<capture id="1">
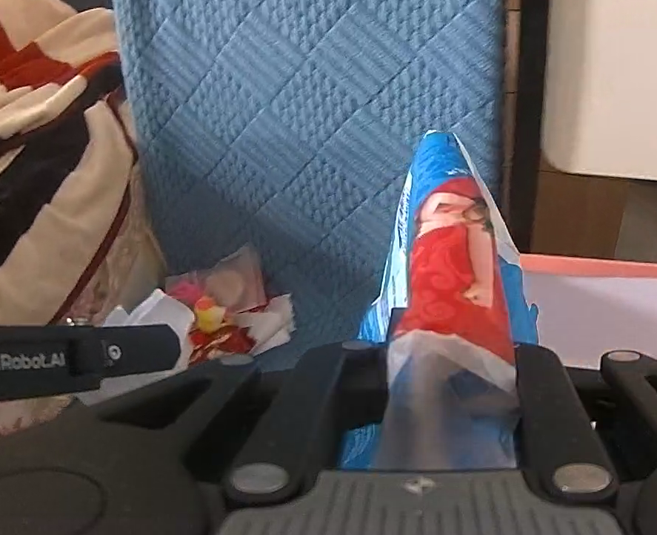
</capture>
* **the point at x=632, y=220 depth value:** 106.7 centimeters
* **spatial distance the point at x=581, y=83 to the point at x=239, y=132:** 29.1 centimeters
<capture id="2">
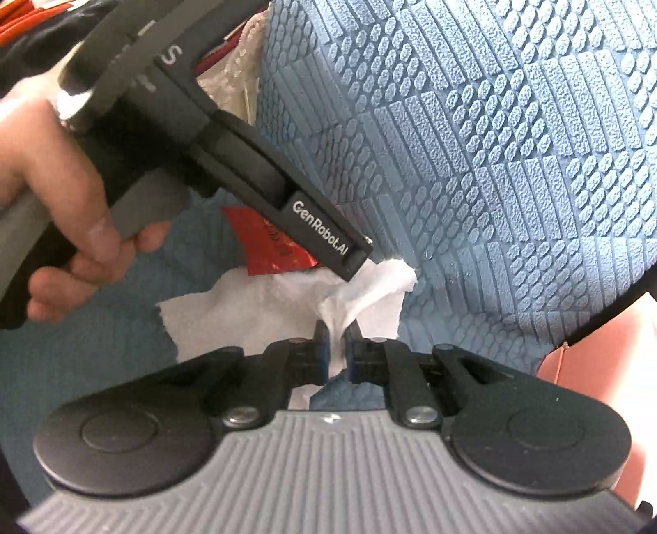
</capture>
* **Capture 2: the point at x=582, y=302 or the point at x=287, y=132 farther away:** The point at x=287, y=132
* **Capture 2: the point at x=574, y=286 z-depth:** 19.2 centimeters
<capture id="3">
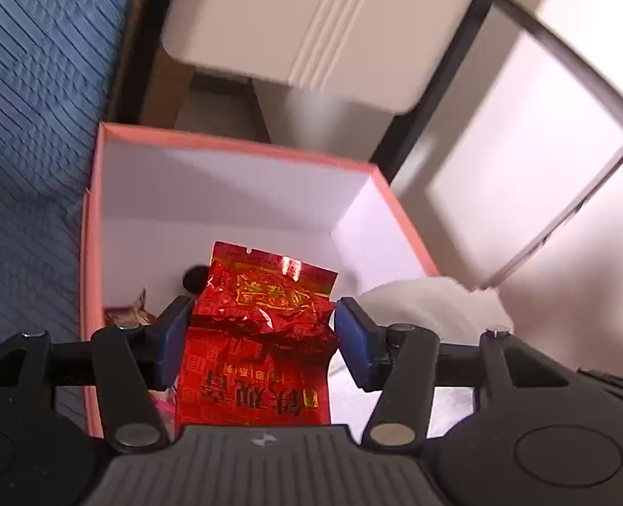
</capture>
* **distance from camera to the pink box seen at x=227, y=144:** 39.1 centimeters
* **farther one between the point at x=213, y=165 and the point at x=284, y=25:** The point at x=213, y=165
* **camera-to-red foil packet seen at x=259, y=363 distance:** 14.0 centimeters
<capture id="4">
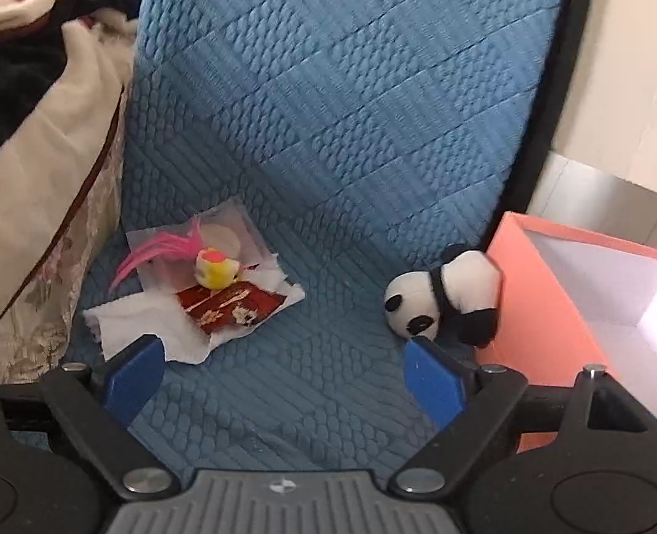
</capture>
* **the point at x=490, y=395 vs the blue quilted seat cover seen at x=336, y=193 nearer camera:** The point at x=490, y=395
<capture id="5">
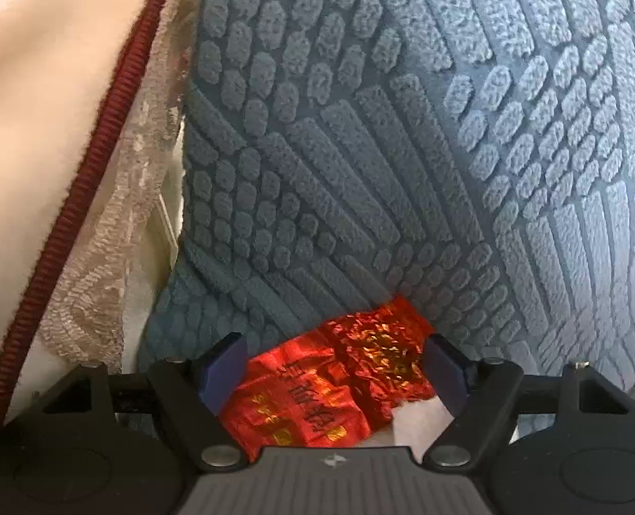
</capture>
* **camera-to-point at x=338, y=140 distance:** 11.8 centimeters
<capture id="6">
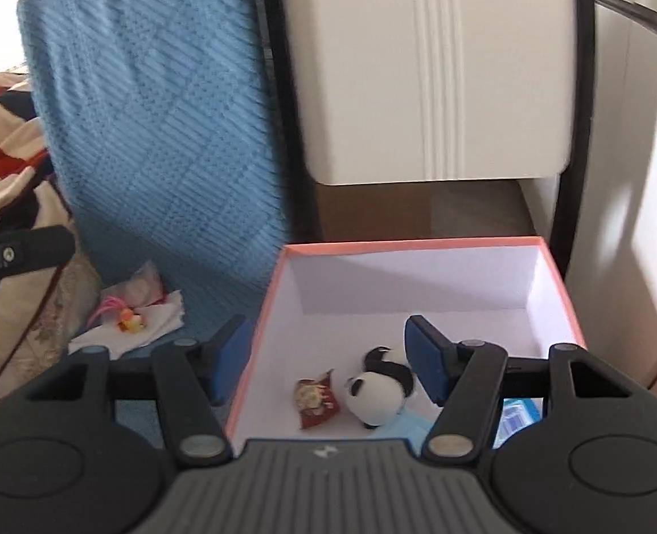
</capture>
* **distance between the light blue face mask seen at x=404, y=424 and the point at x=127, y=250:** 46.4 centimeters
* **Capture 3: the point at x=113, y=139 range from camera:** 33.3 centimeters
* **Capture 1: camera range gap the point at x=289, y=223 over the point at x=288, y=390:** 43.5 centimeters
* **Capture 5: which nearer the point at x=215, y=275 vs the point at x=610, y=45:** The point at x=610, y=45
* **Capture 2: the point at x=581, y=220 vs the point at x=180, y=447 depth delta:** 12.8 centimeters
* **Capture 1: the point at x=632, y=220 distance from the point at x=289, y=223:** 88.6 centimeters
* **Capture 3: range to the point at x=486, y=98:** 54.3 centimeters
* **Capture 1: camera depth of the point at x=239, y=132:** 47.6 centimeters
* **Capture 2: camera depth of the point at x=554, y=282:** 20.5 centimeters
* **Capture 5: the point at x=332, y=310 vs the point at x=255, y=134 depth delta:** 4.8 centimeters
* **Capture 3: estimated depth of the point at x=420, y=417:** 7.0 centimeters
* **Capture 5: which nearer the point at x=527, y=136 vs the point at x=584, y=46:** The point at x=584, y=46
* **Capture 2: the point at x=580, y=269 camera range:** 18.2 centimeters
